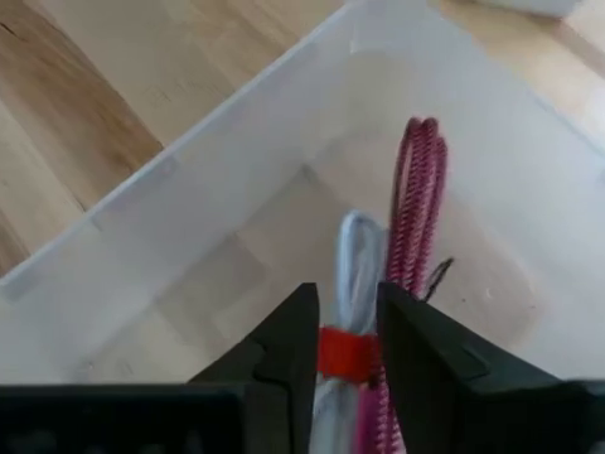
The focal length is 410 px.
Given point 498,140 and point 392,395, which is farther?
point 498,140

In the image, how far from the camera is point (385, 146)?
0.610ft

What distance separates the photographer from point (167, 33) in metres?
0.208

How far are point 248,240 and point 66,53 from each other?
5.38 inches

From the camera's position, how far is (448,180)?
0.180 meters

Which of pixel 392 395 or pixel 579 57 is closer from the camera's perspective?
pixel 392 395

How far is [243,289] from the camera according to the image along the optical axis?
170mm

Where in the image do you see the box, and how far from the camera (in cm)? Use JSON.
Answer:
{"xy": [155, 215], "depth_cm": 18.0}

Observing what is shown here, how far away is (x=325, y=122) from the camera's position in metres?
0.191

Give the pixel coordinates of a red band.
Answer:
(345,351)

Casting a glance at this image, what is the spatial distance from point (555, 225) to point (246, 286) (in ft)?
0.442

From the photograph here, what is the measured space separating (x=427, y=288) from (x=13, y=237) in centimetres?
17.9

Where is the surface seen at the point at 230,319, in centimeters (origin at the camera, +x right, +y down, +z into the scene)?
(-2.9, 3.7, 16.6)

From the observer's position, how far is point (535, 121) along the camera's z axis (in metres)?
0.188

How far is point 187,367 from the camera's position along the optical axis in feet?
0.529

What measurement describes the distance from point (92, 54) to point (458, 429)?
0.742 ft

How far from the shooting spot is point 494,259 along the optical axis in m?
0.170

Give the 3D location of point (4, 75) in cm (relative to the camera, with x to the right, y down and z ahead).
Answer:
(-14.7, -7.5, 20.4)

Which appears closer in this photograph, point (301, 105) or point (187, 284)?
point (187, 284)
